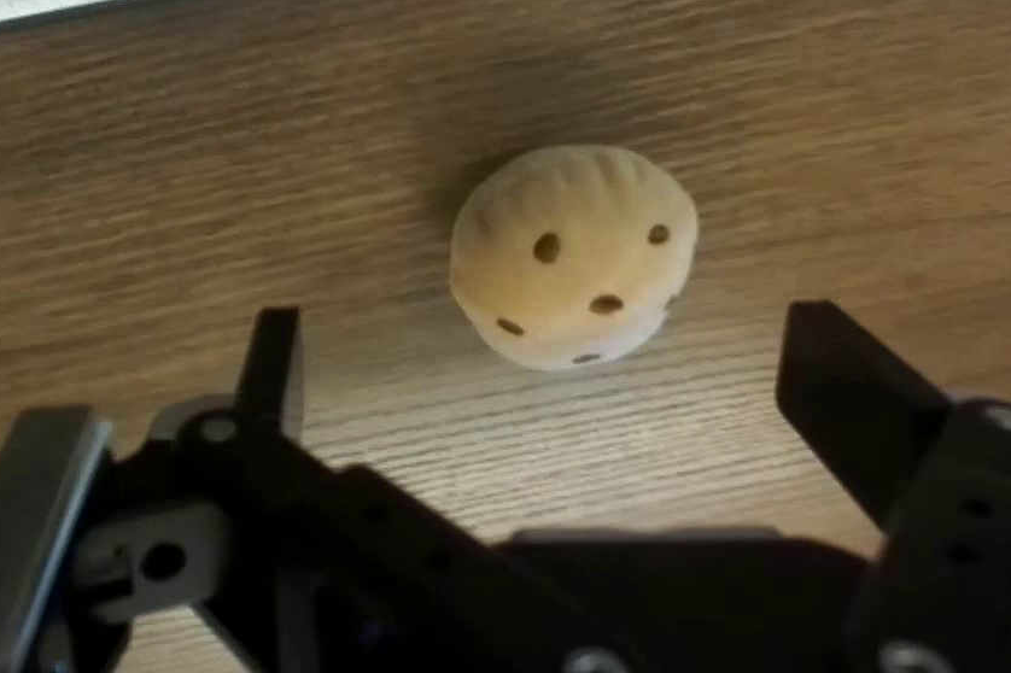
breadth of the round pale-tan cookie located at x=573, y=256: 4.9 centimeters
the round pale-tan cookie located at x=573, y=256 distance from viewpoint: 17.0 centimeters
